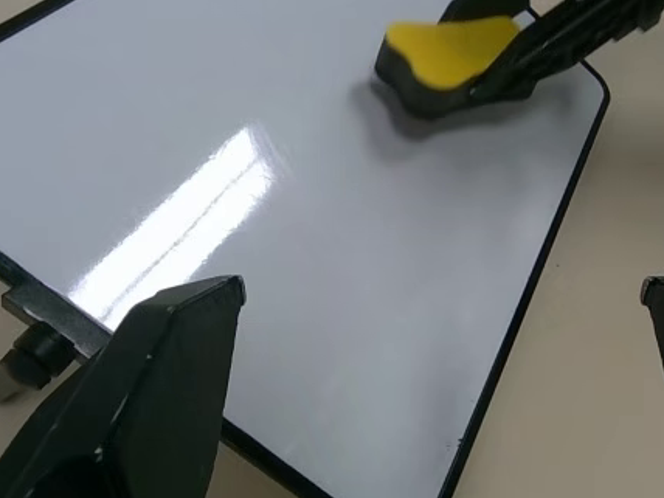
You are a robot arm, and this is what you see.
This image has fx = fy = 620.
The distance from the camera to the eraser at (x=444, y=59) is 22.9 centimetres.
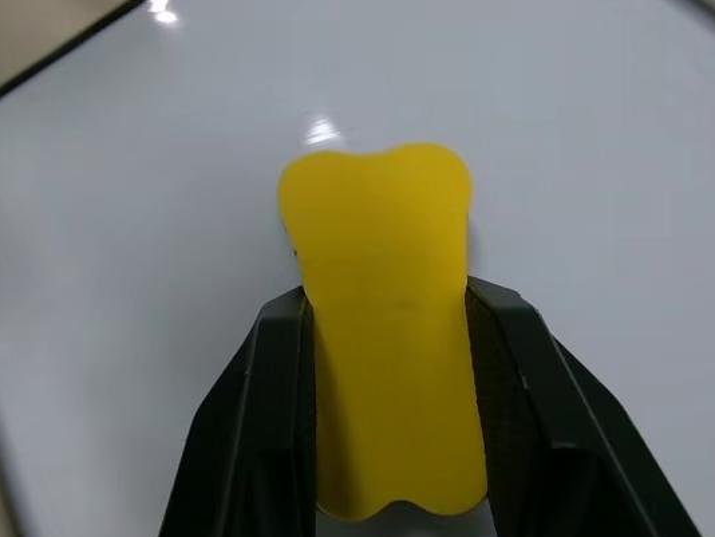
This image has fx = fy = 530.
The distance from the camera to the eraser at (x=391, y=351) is 9.0 centimetres.
